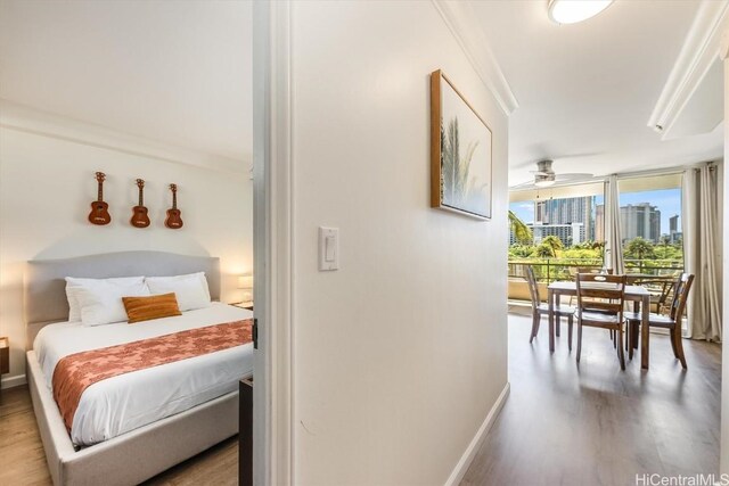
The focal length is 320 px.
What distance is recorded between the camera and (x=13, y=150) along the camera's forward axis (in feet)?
8.94

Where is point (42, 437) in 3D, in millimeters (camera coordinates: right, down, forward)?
(-1893, 1146, 1887)

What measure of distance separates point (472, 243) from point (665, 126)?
8.10 feet

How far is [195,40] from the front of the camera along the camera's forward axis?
180 centimetres

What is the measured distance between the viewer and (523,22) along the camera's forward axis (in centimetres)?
167

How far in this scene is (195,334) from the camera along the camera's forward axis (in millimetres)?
2479

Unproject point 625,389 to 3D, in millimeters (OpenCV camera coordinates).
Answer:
(2168, 1219, 2660)

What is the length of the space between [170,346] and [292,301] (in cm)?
191

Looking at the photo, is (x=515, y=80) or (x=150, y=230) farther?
(x=150, y=230)

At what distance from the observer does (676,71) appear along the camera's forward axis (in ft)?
6.83

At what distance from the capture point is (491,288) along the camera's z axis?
7.43 ft

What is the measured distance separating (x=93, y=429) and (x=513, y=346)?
386 centimetres

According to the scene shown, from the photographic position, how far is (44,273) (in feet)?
9.32

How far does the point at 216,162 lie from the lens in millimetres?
4070

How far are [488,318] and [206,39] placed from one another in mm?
2406

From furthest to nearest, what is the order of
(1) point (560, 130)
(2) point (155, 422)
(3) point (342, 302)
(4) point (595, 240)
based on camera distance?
(4) point (595, 240), (1) point (560, 130), (2) point (155, 422), (3) point (342, 302)

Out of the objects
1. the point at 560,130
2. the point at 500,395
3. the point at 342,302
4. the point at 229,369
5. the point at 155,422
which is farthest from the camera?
the point at 560,130

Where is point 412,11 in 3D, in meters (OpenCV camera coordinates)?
(0.20, -0.94, 1.30)

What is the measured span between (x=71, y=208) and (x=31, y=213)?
0.88 ft

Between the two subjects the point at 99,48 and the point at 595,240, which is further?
the point at 595,240

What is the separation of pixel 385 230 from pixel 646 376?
3335 millimetres

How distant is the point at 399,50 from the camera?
121 centimetres

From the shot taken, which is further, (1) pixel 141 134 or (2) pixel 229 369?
(1) pixel 141 134
